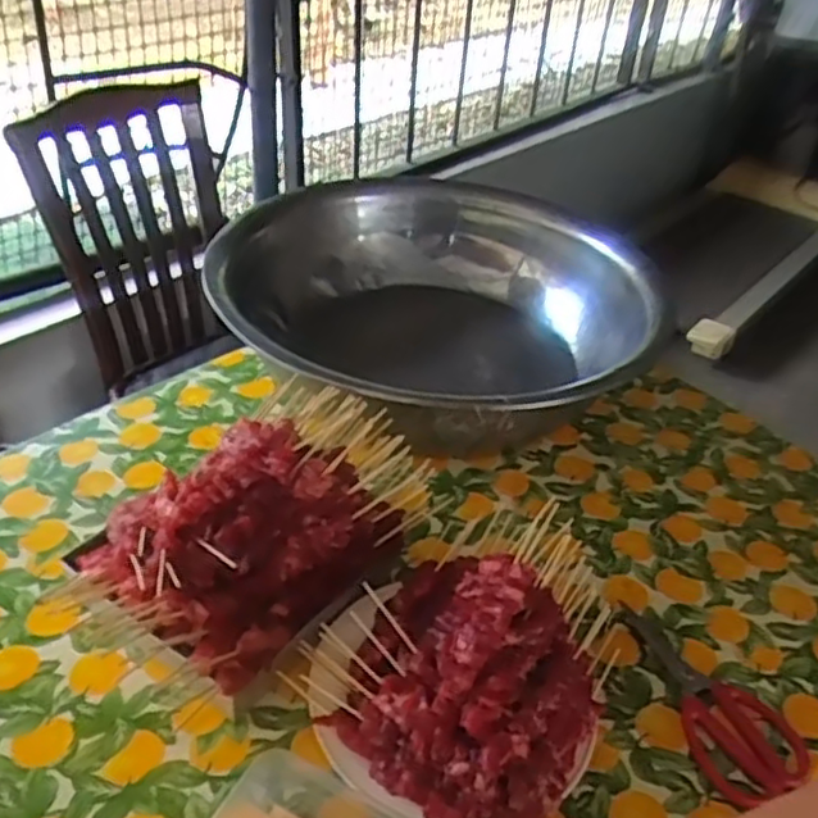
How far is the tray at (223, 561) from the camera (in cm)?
81.6
